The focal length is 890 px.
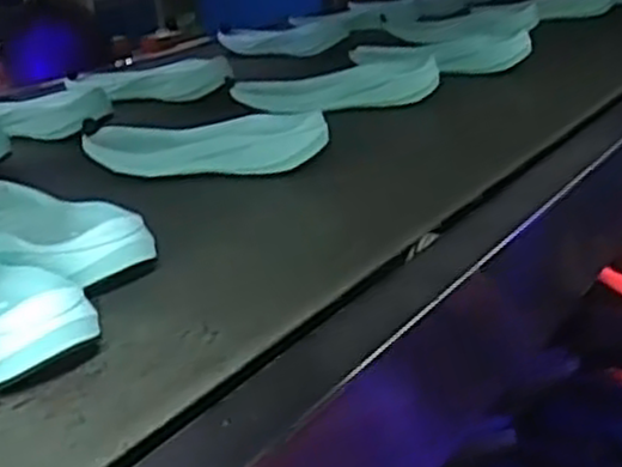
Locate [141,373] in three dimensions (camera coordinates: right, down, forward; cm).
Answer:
(-8.1, 6.7, 42.7)

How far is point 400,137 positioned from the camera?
83.6 centimetres

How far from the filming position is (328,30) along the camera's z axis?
1.294m

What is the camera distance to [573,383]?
1.197 metres

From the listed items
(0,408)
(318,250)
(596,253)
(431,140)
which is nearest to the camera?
(0,408)

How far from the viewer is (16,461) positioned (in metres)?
0.363

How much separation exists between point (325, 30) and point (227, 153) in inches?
25.44

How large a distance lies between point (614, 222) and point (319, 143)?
3.054 ft

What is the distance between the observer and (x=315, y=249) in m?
0.562

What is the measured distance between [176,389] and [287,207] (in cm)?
26.6

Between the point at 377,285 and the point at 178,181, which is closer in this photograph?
the point at 377,285

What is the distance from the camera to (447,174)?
27.95 inches

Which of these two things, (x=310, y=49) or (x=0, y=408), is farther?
(x=310, y=49)

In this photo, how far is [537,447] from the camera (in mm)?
1176

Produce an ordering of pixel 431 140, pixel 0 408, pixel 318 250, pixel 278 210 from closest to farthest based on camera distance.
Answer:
pixel 0 408 < pixel 318 250 < pixel 278 210 < pixel 431 140

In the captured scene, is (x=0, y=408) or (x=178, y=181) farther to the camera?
(x=178, y=181)

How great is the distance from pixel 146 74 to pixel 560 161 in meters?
0.559

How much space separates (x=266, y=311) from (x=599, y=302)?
1.095m

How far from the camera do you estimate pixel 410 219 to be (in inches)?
23.57

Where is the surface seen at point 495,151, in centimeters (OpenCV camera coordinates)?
(15.7, -7.0, 75.6)

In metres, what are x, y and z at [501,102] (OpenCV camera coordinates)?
(0.195, -0.134, 0.910)

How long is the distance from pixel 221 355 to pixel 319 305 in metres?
0.063

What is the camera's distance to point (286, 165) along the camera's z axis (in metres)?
0.717
